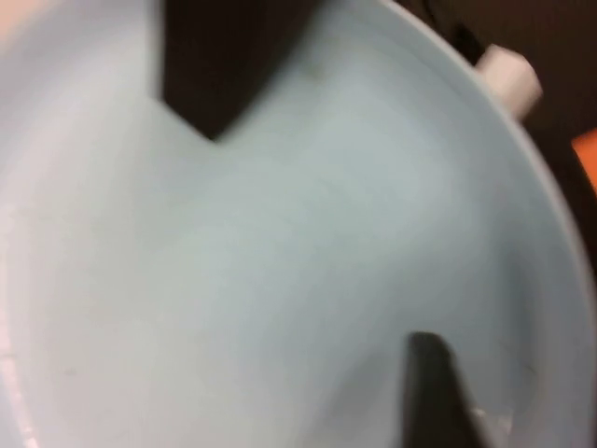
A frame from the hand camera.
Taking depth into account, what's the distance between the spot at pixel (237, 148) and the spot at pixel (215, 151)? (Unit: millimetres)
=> 8 millimetres.
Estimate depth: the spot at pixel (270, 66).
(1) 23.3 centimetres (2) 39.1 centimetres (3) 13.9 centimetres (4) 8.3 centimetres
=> 3
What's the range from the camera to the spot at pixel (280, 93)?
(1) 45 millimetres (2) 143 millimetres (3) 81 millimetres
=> 2
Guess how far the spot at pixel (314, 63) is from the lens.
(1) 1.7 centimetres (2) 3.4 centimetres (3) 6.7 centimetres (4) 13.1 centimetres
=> 4
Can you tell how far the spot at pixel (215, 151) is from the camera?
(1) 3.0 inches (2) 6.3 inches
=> 2
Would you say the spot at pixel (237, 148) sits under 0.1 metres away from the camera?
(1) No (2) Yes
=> 1
